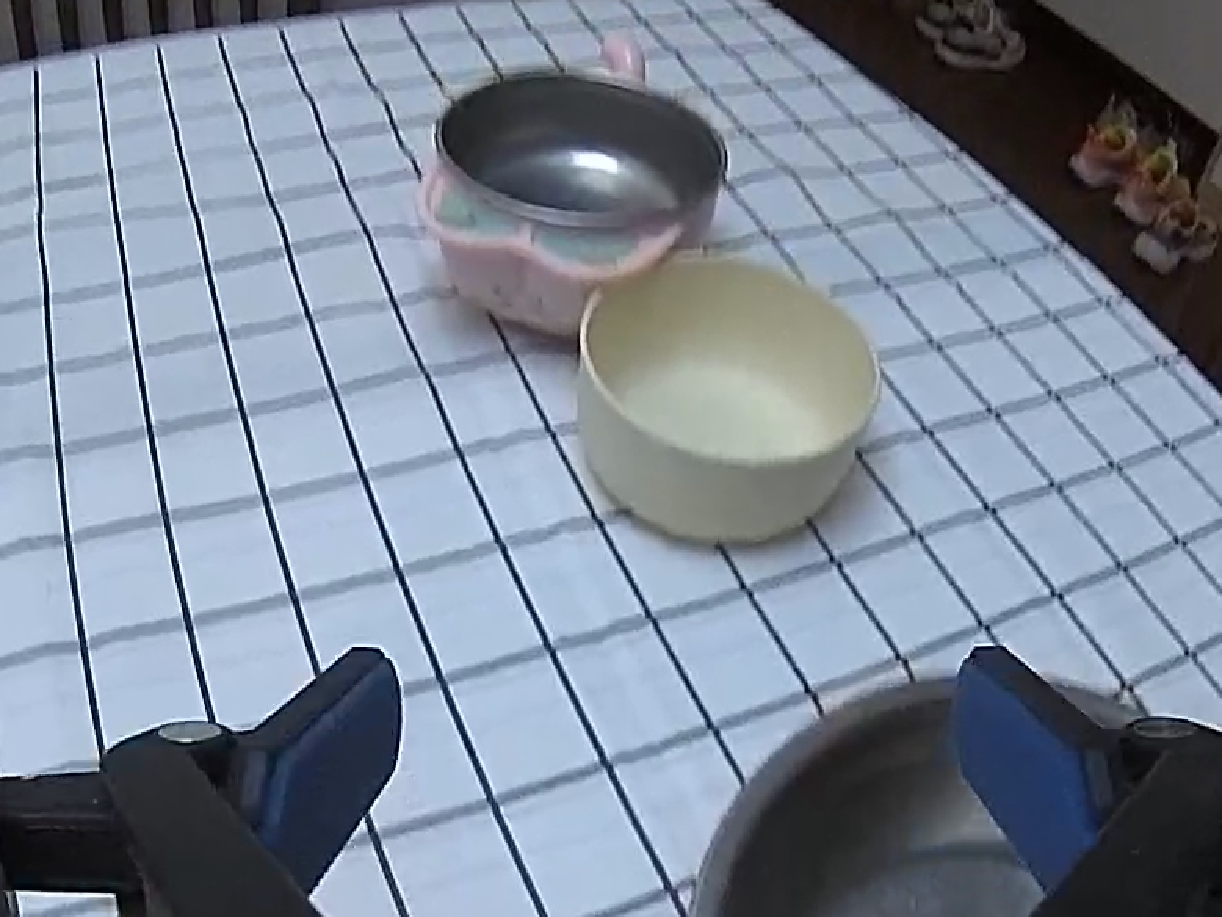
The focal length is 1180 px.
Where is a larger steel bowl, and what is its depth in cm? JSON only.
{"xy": [853, 867], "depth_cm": 32.0}
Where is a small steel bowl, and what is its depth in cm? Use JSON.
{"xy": [549, 146], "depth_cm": 53.5}
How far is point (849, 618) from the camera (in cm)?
41.6
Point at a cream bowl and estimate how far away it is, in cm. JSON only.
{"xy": [732, 394], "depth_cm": 49.1}
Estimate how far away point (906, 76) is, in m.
2.416
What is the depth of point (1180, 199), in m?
2.116
